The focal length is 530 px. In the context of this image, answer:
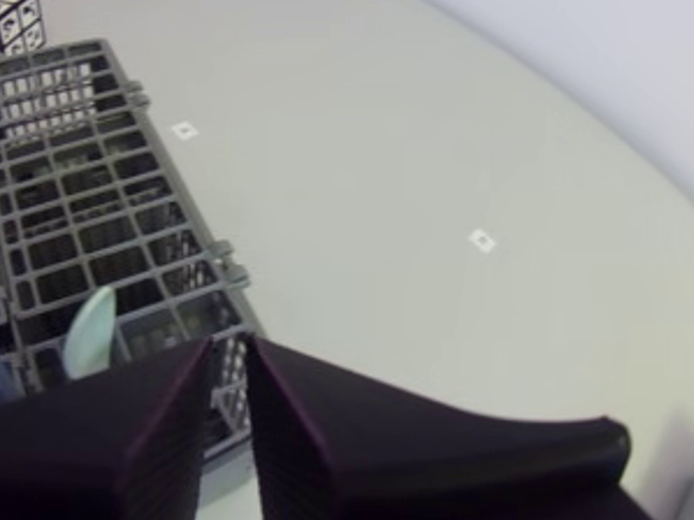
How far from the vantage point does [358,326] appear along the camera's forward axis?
1.025 feet

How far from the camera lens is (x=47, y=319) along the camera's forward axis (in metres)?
0.145

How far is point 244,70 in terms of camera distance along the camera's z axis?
430 mm

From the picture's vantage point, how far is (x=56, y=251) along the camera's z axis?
16.0cm

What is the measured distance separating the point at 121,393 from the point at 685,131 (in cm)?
58.6

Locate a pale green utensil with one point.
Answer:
(91, 323)

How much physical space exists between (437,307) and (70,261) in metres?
0.232

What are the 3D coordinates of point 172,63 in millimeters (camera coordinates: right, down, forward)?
(-148, -171, 418)

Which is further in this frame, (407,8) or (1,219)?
(407,8)

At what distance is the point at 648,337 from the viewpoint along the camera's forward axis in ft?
1.177

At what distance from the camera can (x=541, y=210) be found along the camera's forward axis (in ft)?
1.338

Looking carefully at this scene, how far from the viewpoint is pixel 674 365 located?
0.349 meters

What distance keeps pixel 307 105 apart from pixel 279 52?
0.262 ft

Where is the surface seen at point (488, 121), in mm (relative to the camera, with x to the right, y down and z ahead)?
(133, -122, 462)

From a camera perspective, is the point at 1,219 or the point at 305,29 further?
the point at 305,29

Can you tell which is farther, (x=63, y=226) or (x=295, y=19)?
(x=295, y=19)

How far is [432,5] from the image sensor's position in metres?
0.598

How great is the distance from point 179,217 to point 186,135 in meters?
0.207
